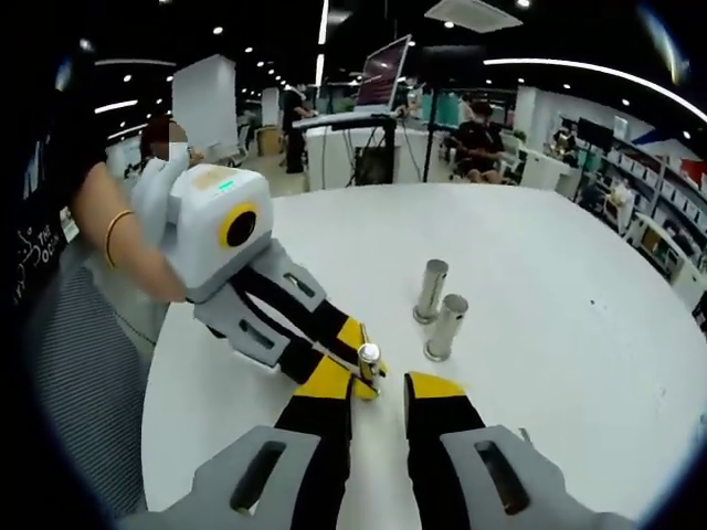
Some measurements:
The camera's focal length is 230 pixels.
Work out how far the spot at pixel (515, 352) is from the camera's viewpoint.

It's about 18.9 cm away.

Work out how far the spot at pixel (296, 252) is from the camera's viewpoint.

It's about 32.1 cm away.

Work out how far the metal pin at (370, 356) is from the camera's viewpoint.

It's about 12.8 cm away.

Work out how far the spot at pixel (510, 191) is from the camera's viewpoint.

It's about 60.5 cm away.

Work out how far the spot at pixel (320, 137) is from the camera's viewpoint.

It's about 166.8 cm away.

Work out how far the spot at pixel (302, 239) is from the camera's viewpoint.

It's about 35.0 cm away.

